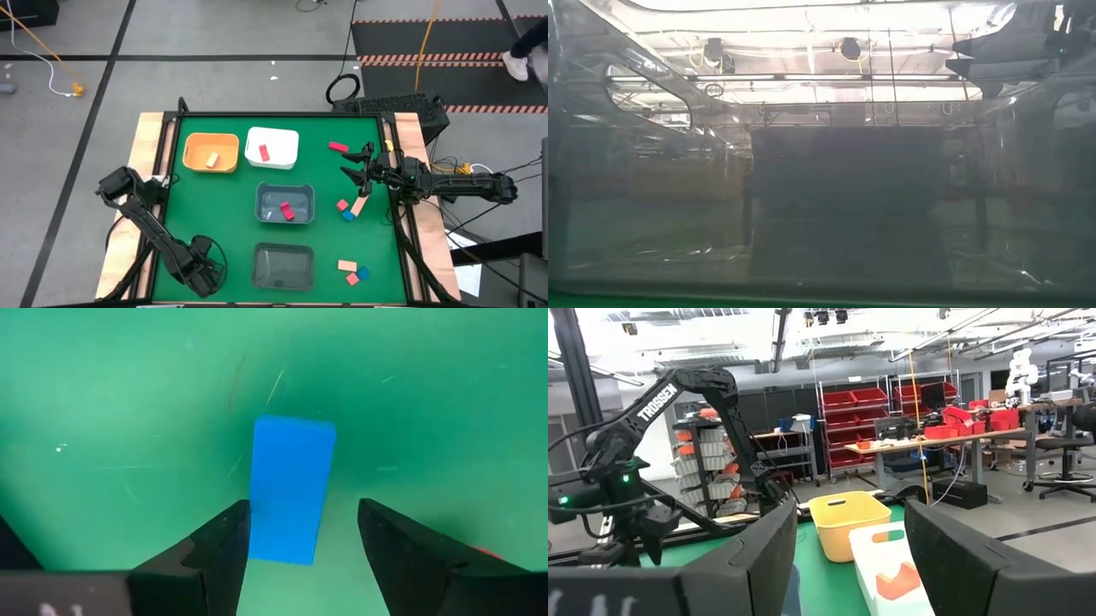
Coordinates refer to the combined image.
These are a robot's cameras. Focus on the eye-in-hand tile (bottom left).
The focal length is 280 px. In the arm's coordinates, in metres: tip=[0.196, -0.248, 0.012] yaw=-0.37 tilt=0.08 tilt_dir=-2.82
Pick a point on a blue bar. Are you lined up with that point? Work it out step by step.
Blue bar: at (291, 500)
Going straight down, the gripper lands at: (301, 512)
Offset right in the picture: about -0.004 m
Offset up in the picture: about 0.008 m
Picture right, in the arm's axes = (cos(yaw), sin(yaw)) = (cos(-0.37), sin(-0.37)) = (0.932, -0.362)
Picture up, in the arm's axes = (-sin(yaw), cos(yaw)) = (0.362, 0.932)
Move = offset right * picture right + offset up * picture up = -0.004 * (0.932, -0.362) + 0.008 * (0.362, 0.932) = (-0.001, 0.009) m
Goal = tip + move = (0.196, -0.248) + (-0.001, 0.009) = (0.195, -0.239) m
Length of the move = sqrt((-0.001)^2 + 0.009^2) = 0.009 m
Lined up (within 0.02 m)? 0.009 < 0.02, so yes
